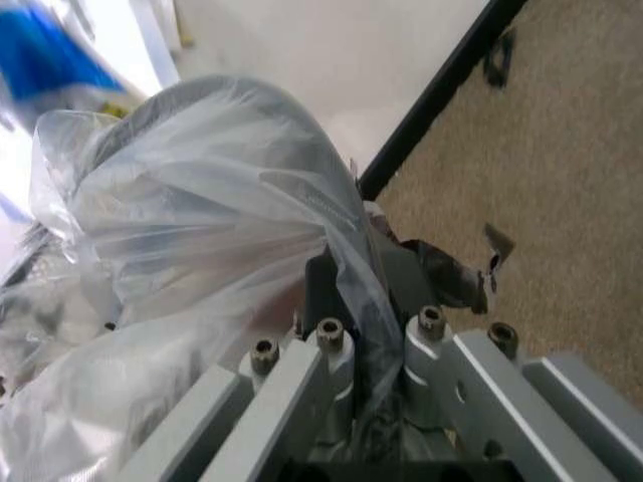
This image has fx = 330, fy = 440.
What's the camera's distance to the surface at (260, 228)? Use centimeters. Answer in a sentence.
The scene depth at the surface at (260, 228) is 12.6 centimetres.

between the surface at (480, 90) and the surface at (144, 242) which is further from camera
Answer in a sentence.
Checking the surface at (480, 90) against the surface at (144, 242), the farther from the camera turns out to be the surface at (480, 90).

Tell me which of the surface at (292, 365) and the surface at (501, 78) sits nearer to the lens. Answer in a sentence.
From the camera's viewpoint, the closer of the surface at (292, 365) and the surface at (501, 78) is the surface at (292, 365).

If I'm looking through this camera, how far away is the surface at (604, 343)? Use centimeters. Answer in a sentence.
Relative to the camera, the surface at (604, 343) sits at a depth of 33.3 centimetres.

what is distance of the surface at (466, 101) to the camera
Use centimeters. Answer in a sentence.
The z-distance from the camera to the surface at (466, 101) is 51.4 centimetres.

